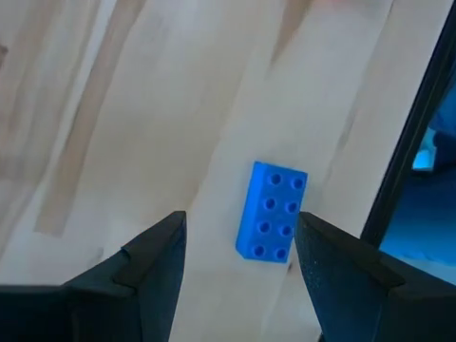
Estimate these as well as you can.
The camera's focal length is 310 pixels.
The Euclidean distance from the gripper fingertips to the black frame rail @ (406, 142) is 20.4 cm.
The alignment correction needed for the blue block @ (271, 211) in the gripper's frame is 2.5 cm right and 3.7 cm down.
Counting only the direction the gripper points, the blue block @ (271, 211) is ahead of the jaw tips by 8.7 cm.
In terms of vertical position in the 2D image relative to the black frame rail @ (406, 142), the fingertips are further down.
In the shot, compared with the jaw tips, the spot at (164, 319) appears lower.
